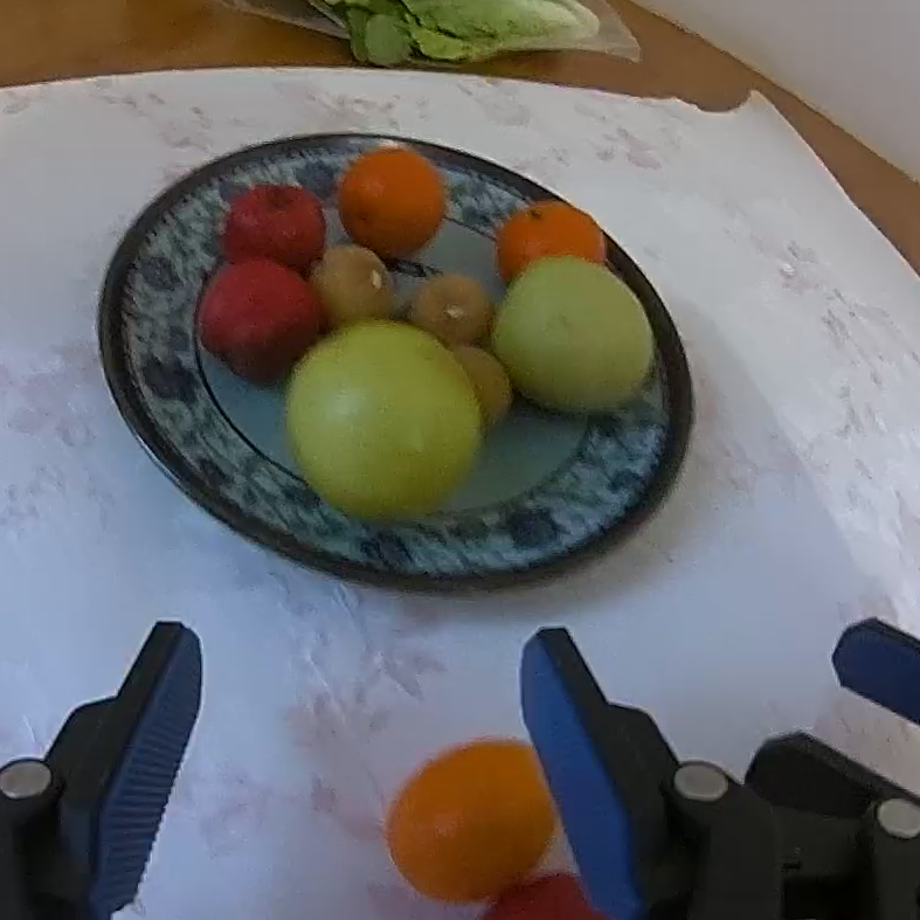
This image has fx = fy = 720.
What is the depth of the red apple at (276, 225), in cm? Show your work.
Real span ≈ 2.9 cm
Edges: (226, 218), (325, 232)
Span in pixels = √((325 − 226)² + (232 − 218)²) = 100 px
Depth = focal length × real span ÷ span in pixels = 720 × 2.9 ÷ 100 = 20.9 cm
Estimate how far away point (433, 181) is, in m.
0.215
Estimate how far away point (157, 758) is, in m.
0.092
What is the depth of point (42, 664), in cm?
14.7
